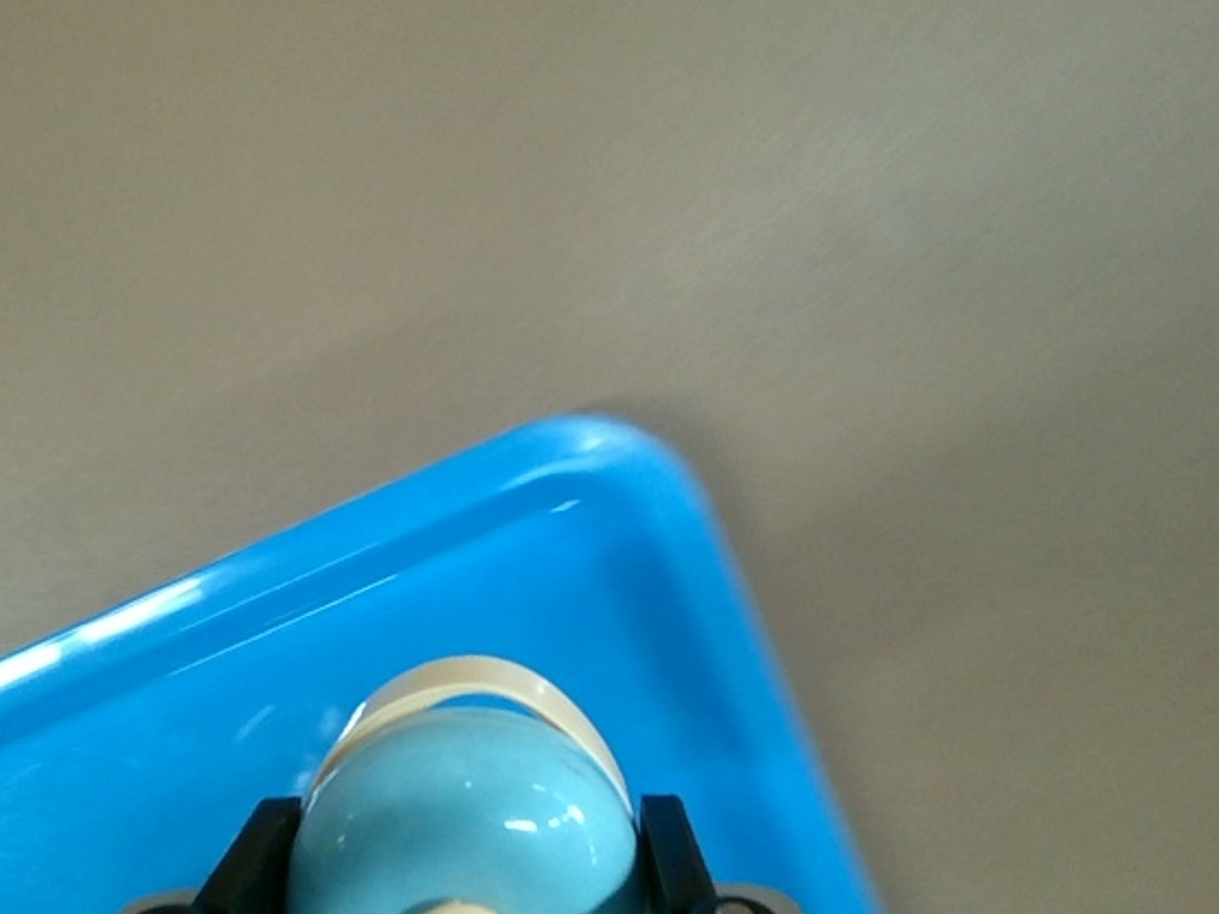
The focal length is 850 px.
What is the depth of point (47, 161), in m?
0.243
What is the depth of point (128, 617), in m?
0.214
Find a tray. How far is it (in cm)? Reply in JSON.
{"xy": [479, 487], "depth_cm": 21.6}
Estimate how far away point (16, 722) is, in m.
0.236
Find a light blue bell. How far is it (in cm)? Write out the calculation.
Pixel: (463, 860)
Edges: (292, 850), (636, 850)
Size in the image = 636 − 292 = 344 px
Physical size ≈ 5.2 cm
Distance from the camera = focal length × physical size ÷ size in the image = 850 × 5.2 ÷ 344 = 12.8 cm
